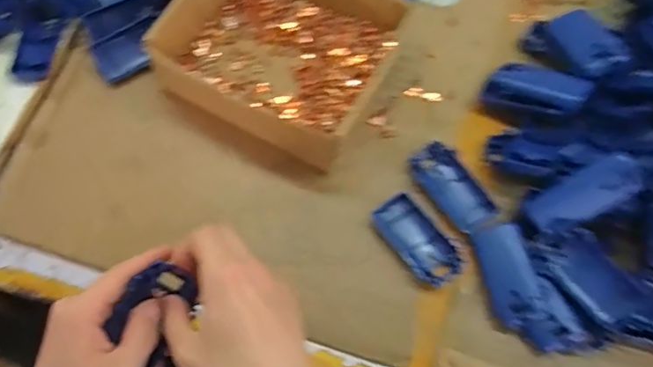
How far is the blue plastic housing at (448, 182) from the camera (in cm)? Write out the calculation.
Endpoints: (420, 150), (480, 226)
Actual span ~ 9.6 cm
Apparent span = sqrt((480 - 420)**2 + (226 - 150)**2) = 97 px
Focal length ~ 540 px
Depth = focal length * actual span / apparent span = 540 * 9.6 / 97 = 53.4 cm
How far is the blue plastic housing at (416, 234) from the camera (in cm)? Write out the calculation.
Endpoints: (382, 203), (449, 280)
Actual span ~ 9.9 cm
Apparent span = sqrt((449 - 382)**2 + (280 - 203)**2) = 102 px
Depth = focal length * actual span / apparent span = 540 * 9.9 / 102 = 52.4 cm
